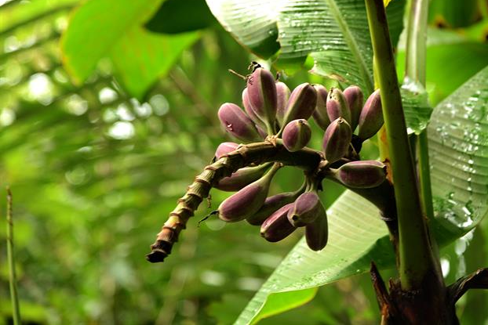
The purple banana fruit near (x=263, y=96) lies at a distance from the green plant stalk near (x=420, y=52) of about 0.37 meters.
Pixel (x=301, y=113) lies at a distance from pixel (x=398, y=193) of about 0.14 meters.
Pixel (x=448, y=200) lies at a distance from pixel (x=445, y=213) of about 0.03 meters.
Pixel (x=448, y=200) appears at a camera distance of 1.29 meters.
The scene depth at pixel (x=445, y=213) is 1.27 meters.
The nearer to the camera, of the purple banana fruit near (x=263, y=96) and the green plant stalk near (x=420, y=52), is the purple banana fruit.
